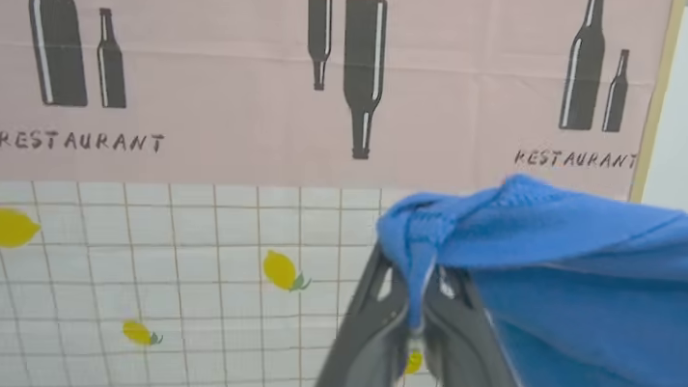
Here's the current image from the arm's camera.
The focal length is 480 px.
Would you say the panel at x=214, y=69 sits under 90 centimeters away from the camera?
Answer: yes
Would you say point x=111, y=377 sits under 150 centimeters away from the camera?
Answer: yes
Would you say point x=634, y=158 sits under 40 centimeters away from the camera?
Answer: no
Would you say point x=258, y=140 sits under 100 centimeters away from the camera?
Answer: yes
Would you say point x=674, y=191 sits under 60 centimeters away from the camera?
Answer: no
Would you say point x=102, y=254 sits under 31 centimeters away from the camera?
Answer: no
